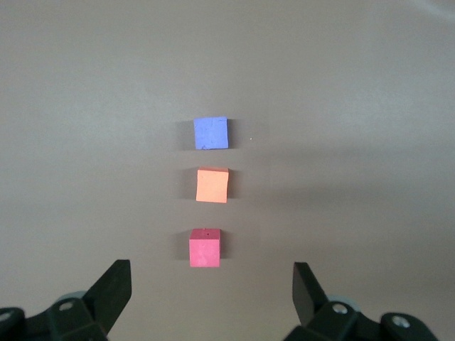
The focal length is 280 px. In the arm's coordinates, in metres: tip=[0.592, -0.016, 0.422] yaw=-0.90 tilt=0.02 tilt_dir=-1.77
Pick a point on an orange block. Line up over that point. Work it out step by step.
Orange block: at (212, 179)
Where the gripper would land: (222, 186)
Offset right in the picture ≈ -0.019 m
Offset up in the picture ≈ 0.014 m
Picture right, in the arm's axes = (cos(yaw), sin(yaw)) = (cos(-0.90), sin(-0.90)) = (0.622, -0.783)
Picture up, in the arm's axes = (-sin(yaw), cos(yaw)) = (0.783, 0.622)
Move = offset right * picture right + offset up * picture up = -0.019 * (0.622, -0.783) + 0.014 * (0.783, 0.622) = (-0.001, 0.024) m
Target = tip + move = (0.592, -0.016) + (-0.001, 0.024) = (0.591, 0.008) m
Distance to move = sqrt((-0.001)^2 + 0.024^2) = 0.024 m
Lined up already (within 0.02 m)? 0.024 >= 0.02, so no
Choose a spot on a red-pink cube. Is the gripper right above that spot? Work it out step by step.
Red-pink cube: at (204, 239)
Where the gripper would land: (222, 186)
Offset right in the picture ≈ -0.038 m
Offset up in the picture ≈ -0.108 m
Picture right, in the arm's axes = (cos(yaw), sin(yaw)) = (cos(-0.90), sin(-0.90)) = (0.622, -0.783)
Picture up, in the arm's axes = (-sin(yaw), cos(yaw)) = (0.783, 0.622)
Move = offset right * picture right + offset up * picture up = -0.038 * (0.622, -0.783) + (-0.108) * (0.783, 0.622) = (-0.108, -0.037) m
Target = tip + move = (0.592, -0.016) + (-0.108, -0.037) = (0.484, -0.053) m
Distance to move = sqrt((-0.108)^2 + (-0.037)^2) = 0.114 m
Lined up (within 0.02 m)? 0.114 >= 0.02, so no
